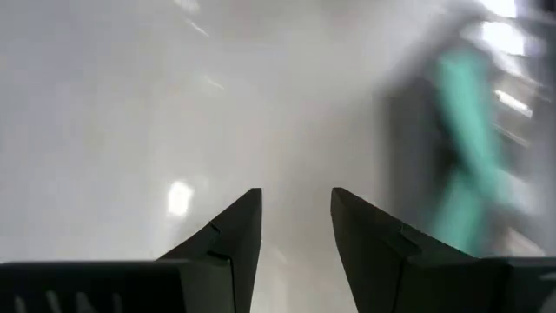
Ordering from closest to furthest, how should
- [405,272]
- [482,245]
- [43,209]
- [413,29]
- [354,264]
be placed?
[405,272]
[354,264]
[43,209]
[482,245]
[413,29]

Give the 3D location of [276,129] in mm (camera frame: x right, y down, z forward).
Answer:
(0, -22, 224)

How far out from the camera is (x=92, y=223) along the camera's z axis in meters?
0.195

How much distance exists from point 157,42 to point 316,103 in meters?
0.135

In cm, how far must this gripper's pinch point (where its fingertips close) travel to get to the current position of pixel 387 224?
3.7

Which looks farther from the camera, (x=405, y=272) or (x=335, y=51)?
(x=335, y=51)

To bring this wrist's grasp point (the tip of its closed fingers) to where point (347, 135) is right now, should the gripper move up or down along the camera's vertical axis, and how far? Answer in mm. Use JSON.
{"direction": "up", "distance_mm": 36}

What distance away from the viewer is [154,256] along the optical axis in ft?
0.648

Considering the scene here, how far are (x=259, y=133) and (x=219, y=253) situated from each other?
6.57 inches

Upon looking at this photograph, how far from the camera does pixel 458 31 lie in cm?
26.3

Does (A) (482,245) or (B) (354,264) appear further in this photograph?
(A) (482,245)

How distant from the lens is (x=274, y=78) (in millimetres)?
231

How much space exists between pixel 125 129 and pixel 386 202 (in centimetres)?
20.7

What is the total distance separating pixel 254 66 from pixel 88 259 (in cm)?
18.4

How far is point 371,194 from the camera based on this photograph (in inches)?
8.89

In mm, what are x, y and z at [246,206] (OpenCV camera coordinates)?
(-9, 15, 86)

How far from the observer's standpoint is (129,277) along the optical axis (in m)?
0.034

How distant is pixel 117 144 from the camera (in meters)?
0.206

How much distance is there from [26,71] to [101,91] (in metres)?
0.054

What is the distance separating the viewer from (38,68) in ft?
0.680

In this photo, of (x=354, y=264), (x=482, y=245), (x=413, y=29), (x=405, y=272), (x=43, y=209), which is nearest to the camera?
(x=405, y=272)

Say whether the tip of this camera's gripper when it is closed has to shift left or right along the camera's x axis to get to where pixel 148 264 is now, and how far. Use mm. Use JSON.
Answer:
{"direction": "left", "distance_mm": 27}

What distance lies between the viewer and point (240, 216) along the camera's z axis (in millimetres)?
79

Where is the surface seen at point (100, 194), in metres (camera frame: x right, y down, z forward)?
(-0.125, 0.026, 0.199)

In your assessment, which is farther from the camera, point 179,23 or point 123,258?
point 179,23

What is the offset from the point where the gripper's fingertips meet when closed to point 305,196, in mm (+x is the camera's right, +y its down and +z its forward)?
(11, 11, 109)

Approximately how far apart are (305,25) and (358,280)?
0.715ft
